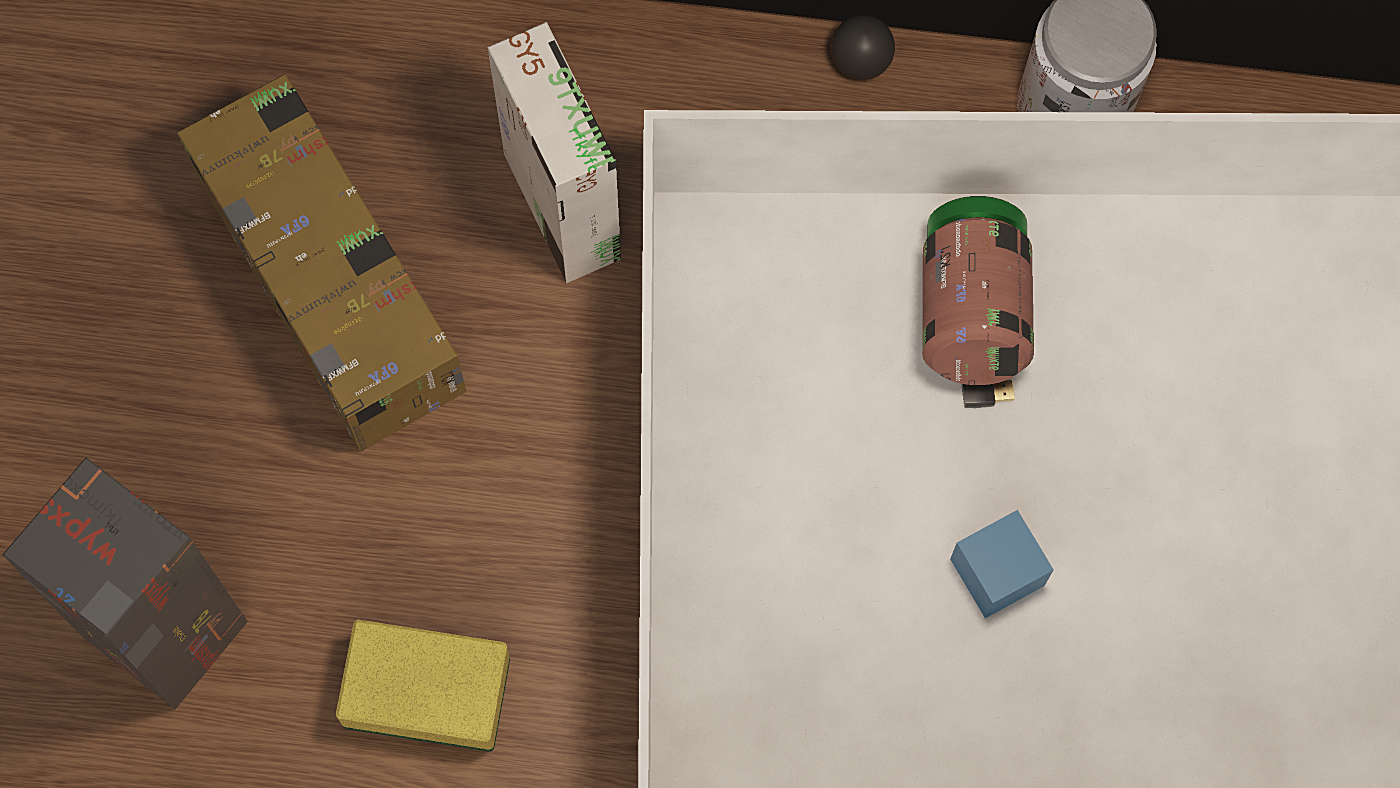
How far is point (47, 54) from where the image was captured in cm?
173.1

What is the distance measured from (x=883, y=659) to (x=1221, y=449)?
9.48 inches

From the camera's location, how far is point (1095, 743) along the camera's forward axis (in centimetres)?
160.8

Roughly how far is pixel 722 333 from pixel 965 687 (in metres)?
0.258

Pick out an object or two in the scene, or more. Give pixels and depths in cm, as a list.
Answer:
- ball [862, 47]: 169.6 cm
- box [128, 582]: 142.3 cm

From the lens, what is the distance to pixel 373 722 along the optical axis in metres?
1.576

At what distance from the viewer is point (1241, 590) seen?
163.5cm

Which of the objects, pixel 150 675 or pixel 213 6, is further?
pixel 213 6

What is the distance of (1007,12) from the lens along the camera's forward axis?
6.197 feet

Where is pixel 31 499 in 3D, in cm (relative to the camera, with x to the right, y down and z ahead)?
(-39.6, 6.2, 164.8)

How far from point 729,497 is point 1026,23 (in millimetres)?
452

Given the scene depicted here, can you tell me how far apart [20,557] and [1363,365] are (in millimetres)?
795

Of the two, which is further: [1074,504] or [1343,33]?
[1343,33]

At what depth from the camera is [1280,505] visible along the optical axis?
5.416 ft

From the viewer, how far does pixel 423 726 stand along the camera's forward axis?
1.574 m

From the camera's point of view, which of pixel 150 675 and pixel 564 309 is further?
pixel 564 309

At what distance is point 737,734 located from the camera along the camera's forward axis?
1608mm

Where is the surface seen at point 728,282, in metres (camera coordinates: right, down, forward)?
(0.017, -0.068, 1.688)
